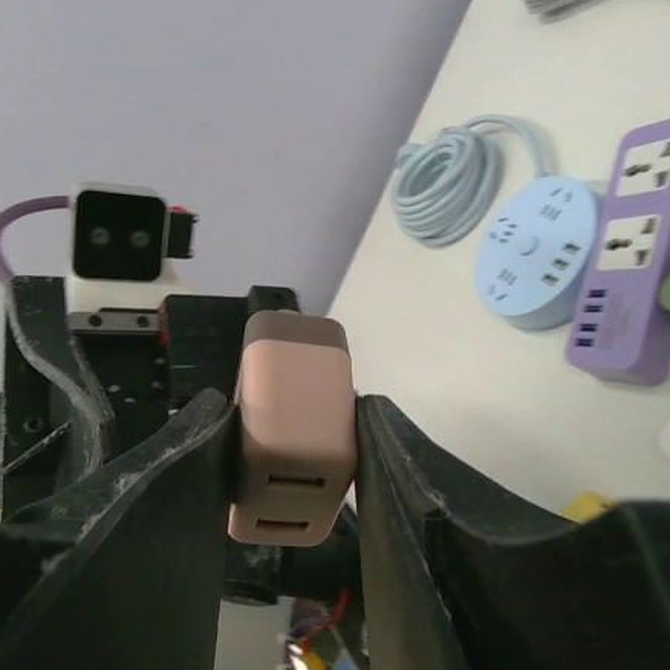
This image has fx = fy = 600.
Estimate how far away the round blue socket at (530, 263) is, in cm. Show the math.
Actual size ~ 10.9 cm
Edges: (513, 322), (555, 177)
Size in pixels = sqrt((555 - 513)**2 + (322 - 177)**2) = 151 px
Depth = focal length * actual size / size in pixels = 600 * 10.9 / 151 = 43.3 cm
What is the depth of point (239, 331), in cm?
26.7
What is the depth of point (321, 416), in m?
0.131
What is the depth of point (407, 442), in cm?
10.5
